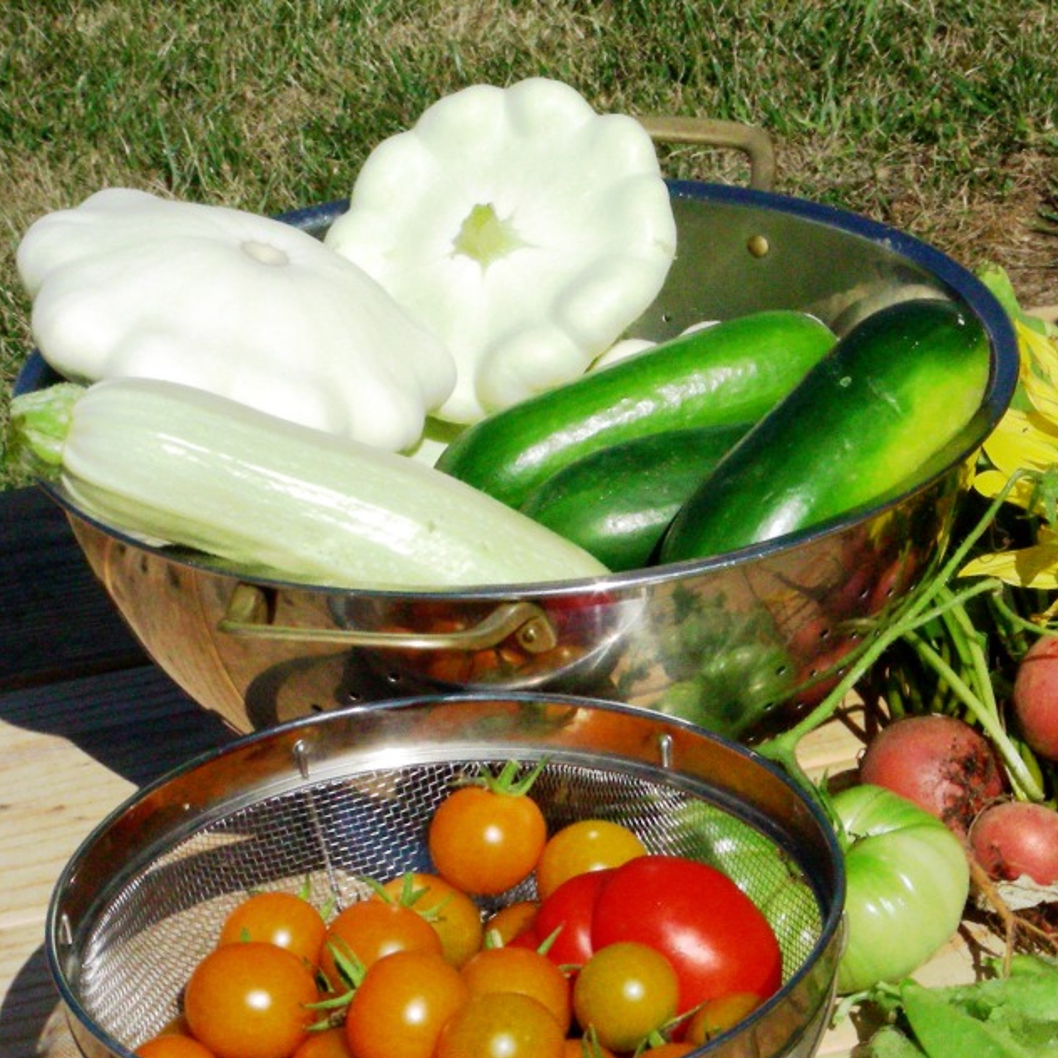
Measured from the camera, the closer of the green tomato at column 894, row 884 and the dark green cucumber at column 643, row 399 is the green tomato.
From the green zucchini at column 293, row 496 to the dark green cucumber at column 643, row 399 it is 17.4 cm.
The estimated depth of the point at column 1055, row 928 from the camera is 93.4 cm.
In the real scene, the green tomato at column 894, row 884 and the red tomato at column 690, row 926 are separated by 10.1 cm, point to point.
